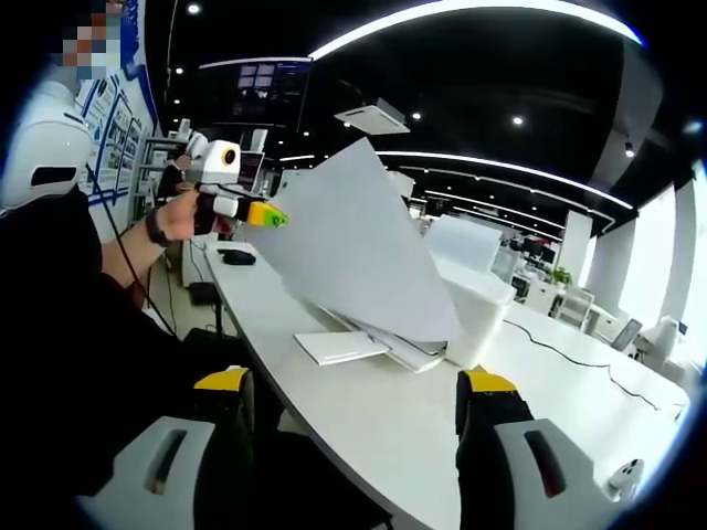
> what is distance of the long white table at (365, 414) to the camera
Measure in cm.
22.9
> Find the depth of the white tray at (343, 348). Measure in cm.
28.1
> the depth at the white inkjet printer at (470, 315) in cm?
30.0
> Which is nearer in depth, the spot at (504, 155) or the spot at (458, 103)?
spot at (458, 103)
> How far away from the viewer does the spot at (386, 412) sit in cm?
23.8
